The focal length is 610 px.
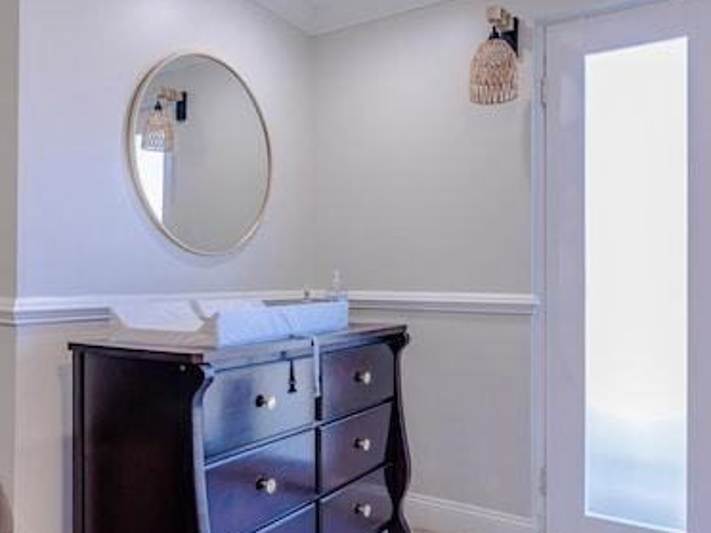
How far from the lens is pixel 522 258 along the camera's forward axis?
2.48m

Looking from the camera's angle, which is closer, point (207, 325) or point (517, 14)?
point (207, 325)

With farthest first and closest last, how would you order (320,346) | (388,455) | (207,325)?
(388,455)
(320,346)
(207,325)

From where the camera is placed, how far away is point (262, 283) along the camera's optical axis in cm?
263

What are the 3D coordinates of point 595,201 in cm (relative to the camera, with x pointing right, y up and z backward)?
(90, 25, -243)

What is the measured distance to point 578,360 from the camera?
8.03 ft

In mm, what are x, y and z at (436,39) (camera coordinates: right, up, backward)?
(338, 977, -2656)

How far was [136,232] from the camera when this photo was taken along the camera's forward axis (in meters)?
2.01

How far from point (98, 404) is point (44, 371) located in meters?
0.22

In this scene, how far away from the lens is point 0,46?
67.0 inches

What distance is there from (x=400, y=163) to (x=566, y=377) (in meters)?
1.12

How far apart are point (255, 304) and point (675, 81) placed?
1.74 metres

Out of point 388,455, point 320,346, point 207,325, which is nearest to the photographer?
point 207,325

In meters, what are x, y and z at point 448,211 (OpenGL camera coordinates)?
(0.38, 0.23, -2.63)

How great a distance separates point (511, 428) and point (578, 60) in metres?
1.46

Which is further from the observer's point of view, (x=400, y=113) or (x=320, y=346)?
(x=400, y=113)

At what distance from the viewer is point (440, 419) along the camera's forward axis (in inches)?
104

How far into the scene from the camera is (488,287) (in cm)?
254

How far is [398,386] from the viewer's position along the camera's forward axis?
2.45 metres

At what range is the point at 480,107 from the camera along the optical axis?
255cm

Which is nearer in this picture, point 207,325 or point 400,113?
point 207,325

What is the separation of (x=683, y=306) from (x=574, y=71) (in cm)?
96

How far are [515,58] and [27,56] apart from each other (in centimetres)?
175
